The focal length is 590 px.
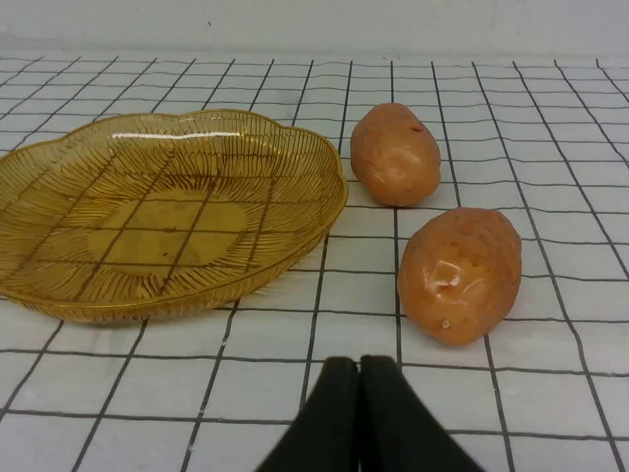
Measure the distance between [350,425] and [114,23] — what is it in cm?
77.0

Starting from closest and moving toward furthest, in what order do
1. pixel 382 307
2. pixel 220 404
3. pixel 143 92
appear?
pixel 220 404
pixel 382 307
pixel 143 92

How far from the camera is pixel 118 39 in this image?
0.768 m

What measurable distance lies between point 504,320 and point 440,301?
0.068 meters

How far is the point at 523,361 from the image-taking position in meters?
0.316

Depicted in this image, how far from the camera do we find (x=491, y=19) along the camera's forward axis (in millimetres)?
704

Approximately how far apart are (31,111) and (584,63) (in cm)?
62.1

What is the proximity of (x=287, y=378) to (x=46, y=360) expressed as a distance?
13.4cm

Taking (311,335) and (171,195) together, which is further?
(171,195)

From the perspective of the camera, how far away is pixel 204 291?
315mm

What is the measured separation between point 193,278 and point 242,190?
108mm

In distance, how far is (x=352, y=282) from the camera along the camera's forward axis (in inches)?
14.81

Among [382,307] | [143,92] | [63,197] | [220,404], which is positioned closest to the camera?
[220,404]

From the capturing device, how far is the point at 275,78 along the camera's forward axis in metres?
0.685

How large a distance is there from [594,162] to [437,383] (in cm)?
29.7

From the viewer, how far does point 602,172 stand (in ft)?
1.596

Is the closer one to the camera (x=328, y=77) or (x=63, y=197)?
(x=63, y=197)

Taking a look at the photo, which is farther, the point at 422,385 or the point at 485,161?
the point at 485,161

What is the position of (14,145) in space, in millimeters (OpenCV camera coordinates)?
(-273, -83, 560)

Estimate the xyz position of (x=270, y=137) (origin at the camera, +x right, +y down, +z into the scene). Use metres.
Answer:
(-0.035, -0.079, 0.478)

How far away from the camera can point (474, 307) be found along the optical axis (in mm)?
295

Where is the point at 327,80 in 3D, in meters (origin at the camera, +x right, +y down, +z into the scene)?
(0.015, -0.175, 0.676)

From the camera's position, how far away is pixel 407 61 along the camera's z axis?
0.729 m
